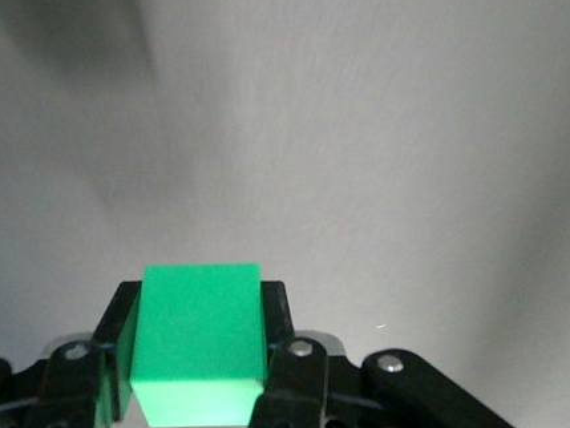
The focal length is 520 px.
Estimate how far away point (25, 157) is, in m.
0.224
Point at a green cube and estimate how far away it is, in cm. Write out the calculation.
Location: (198, 344)
Edges: (195, 265), (200, 426)
Apparent size = √((200 - 195)² + (426 - 265)²) = 161 px
Actual size ≈ 4.3 cm
Distance from the camera = focal length × actual size / apparent size = 520 × 4.3 / 161 = 13.9 cm
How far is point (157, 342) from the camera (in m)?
0.134
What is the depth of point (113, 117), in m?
0.217
